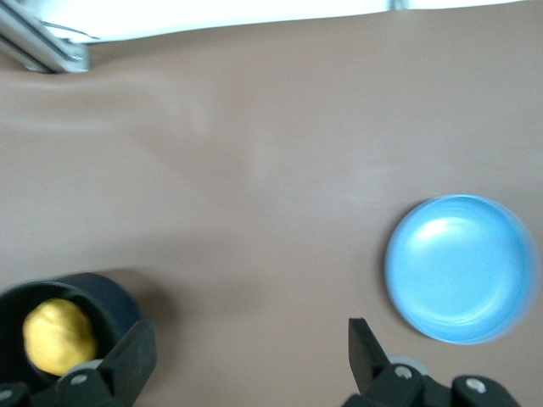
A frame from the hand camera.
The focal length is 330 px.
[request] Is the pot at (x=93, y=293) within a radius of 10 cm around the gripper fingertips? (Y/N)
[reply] N
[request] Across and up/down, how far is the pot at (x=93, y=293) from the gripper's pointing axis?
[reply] 0.194 m left, 0.066 m down
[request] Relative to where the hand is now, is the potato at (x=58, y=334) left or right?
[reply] left
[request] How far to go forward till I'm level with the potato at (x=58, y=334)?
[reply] about 0.199 m
